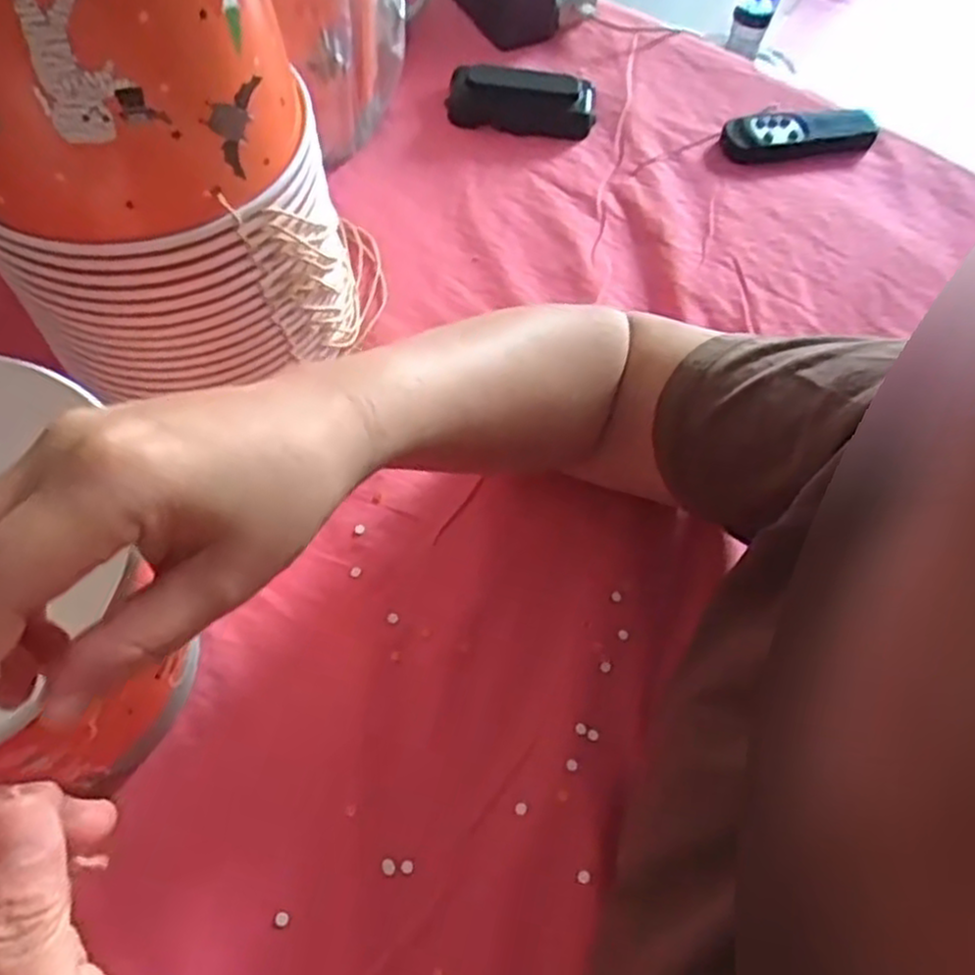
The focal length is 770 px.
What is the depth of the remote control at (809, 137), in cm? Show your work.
Edges: (720, 140), (878, 131)
True size parallel to the image plane ≈ 11.7 cm
Size in the image = √((878 - 720)² + (140 - 131)²) = 158 px
Distance from the camera = focal length × true size / size in the image = 770 × 11.7 / 158 = 57.0 cm
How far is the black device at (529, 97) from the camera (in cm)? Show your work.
Edges: (447, 95), (595, 113)
True size parallel to the image plane ≈ 10.8 cm
Size in the image = √((595 - 447)² + (113 - 95)²) = 149 px
Distance from the camera = focal length × true size / size in the image = 770 × 10.8 / 149 = 55.8 cm
